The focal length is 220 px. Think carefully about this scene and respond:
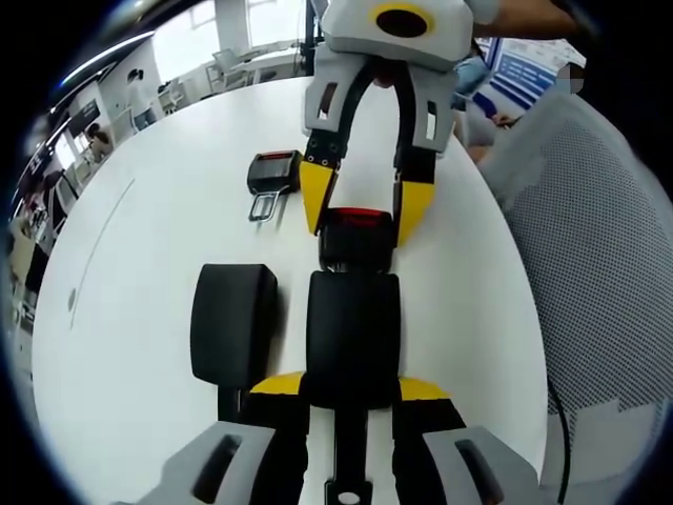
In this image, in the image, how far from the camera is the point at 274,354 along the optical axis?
136mm

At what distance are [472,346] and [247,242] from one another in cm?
19.8

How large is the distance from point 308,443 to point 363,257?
0.419 feet

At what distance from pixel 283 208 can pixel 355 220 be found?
82 mm

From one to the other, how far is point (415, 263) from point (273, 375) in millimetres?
132

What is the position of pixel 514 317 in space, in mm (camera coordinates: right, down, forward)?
(145, 42, 146)

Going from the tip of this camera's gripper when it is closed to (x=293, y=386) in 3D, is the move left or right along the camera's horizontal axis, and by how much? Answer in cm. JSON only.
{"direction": "left", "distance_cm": 2.7}

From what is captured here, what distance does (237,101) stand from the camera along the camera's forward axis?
37.8 cm

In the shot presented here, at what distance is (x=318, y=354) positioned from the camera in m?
0.105

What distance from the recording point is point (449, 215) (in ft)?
0.637

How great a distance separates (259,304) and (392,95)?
48.6 centimetres

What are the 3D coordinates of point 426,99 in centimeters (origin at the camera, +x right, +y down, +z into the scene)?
(5.2, -10.9, 10.5)

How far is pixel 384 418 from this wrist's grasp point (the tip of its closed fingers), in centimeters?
4.2

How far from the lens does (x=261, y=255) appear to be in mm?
171

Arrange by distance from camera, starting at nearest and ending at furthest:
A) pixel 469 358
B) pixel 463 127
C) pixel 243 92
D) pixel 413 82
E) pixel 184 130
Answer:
pixel 413 82 < pixel 469 358 < pixel 184 130 < pixel 243 92 < pixel 463 127

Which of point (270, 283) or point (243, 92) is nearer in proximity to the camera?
point (270, 283)

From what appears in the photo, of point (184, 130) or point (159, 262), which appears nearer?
point (159, 262)

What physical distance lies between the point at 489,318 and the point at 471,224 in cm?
9.4

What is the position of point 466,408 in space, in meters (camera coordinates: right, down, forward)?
(0.085, 0.098, 0.116)

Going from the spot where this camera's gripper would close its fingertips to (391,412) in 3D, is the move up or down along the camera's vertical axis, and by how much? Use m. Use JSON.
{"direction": "down", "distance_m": 0.033}

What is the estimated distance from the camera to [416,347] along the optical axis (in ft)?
0.455

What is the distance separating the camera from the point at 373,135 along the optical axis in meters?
0.263

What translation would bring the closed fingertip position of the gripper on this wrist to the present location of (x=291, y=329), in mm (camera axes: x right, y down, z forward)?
(-40, -17, 29)

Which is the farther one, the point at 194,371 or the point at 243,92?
the point at 243,92

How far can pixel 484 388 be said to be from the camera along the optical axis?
0.122 meters

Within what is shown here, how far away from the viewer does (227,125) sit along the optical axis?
300mm

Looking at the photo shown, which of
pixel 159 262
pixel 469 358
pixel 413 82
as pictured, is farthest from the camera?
pixel 159 262
